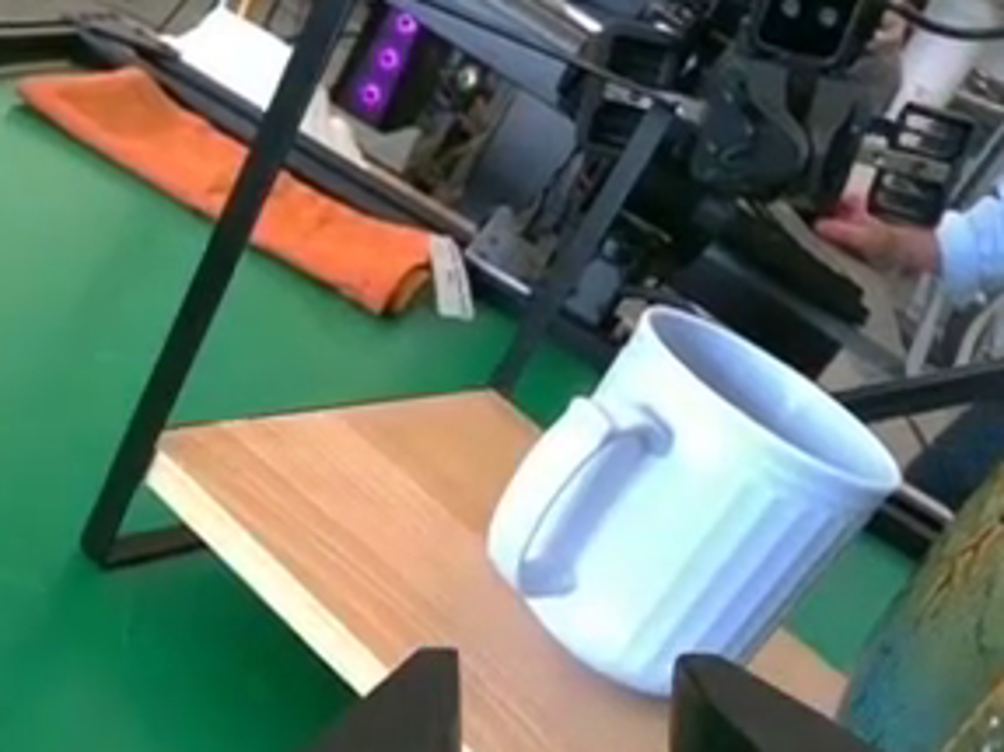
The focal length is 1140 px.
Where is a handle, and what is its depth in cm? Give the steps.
Position in the image: (592, 424)
Edge pixels: (512, 581), (622, 406)
Size in pixels = sqrt((622 - 512)^2 + (581 - 406)^2) = 207 px
Actual size ≈ 5.8 cm
Depth = focal length * actual size / size in pixels = 1140 * 5.8 / 207 = 31.9 cm
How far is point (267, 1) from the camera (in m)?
1.158
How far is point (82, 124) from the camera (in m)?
0.607
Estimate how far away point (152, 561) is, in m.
0.352
